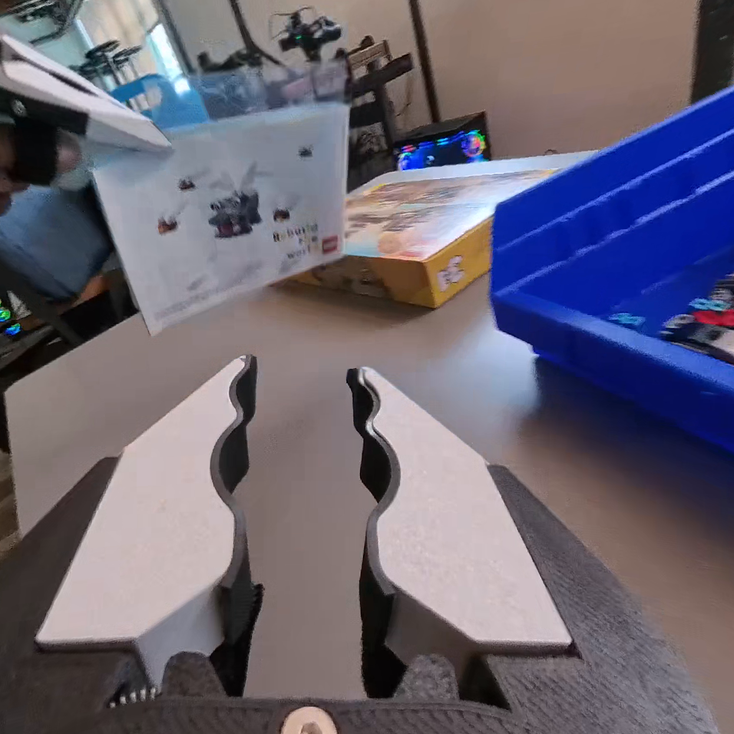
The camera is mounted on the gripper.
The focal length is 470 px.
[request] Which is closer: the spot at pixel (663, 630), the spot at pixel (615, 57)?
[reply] The spot at pixel (663, 630).
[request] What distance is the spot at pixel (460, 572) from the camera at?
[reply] About 7.3 centimetres.
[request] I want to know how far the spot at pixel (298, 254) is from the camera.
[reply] About 42.7 centimetres.
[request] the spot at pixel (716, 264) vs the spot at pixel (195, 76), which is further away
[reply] The spot at pixel (716, 264).
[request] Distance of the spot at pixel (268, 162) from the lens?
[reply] About 36.9 centimetres.
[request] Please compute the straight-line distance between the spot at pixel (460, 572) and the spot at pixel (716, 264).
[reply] About 38.0 centimetres.
